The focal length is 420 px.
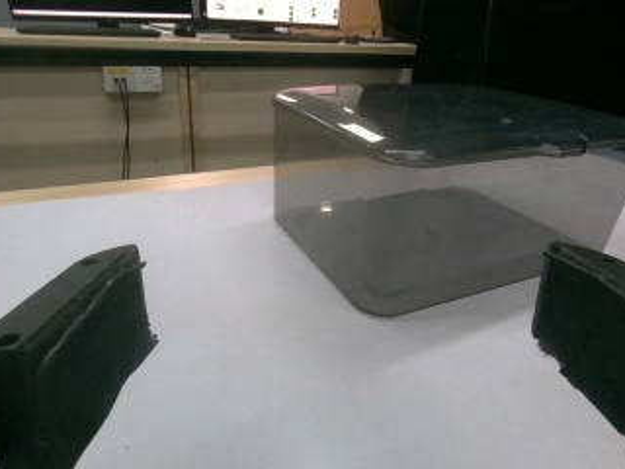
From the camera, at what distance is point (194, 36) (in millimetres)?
1543

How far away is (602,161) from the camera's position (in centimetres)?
27.1

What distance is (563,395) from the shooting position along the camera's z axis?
205mm

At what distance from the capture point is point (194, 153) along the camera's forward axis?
4.985 feet

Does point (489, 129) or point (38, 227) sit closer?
point (489, 129)

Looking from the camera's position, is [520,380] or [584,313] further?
[520,380]

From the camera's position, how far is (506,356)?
226 mm

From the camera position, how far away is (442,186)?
21.6 cm

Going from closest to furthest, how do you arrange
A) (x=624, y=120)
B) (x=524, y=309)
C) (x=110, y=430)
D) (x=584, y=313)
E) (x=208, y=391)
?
(x=584, y=313), (x=110, y=430), (x=208, y=391), (x=524, y=309), (x=624, y=120)

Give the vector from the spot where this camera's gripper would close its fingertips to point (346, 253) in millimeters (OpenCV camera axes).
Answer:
(14, 4, 139)

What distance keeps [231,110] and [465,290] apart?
1.394 meters

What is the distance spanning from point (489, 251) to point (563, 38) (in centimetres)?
128.4

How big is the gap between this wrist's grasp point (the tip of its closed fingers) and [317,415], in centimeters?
10.1

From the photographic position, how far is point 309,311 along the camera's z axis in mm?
247

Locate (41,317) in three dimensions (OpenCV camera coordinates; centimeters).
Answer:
(-4.1, 1.3, 6.2)

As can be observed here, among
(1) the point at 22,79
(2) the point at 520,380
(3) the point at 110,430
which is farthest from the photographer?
(1) the point at 22,79

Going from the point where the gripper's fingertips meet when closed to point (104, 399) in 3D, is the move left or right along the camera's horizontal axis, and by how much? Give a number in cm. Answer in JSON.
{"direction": "left", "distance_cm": 4.3}

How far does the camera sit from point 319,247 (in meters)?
0.285

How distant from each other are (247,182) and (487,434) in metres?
0.312

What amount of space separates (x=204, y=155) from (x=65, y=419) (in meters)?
1.558

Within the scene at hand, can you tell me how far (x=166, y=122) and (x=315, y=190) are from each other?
4.214 feet

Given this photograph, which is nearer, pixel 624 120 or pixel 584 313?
pixel 584 313

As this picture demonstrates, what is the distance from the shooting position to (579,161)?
26.0cm

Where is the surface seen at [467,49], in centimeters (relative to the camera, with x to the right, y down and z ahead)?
(51.7, -61.7, 142.7)

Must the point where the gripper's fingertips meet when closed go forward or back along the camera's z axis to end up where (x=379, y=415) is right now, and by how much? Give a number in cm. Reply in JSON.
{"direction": "forward", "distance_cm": 7.3}

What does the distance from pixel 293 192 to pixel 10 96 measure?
4.139ft

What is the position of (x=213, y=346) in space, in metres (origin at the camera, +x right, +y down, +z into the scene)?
(-0.051, 0.058, 0.215)
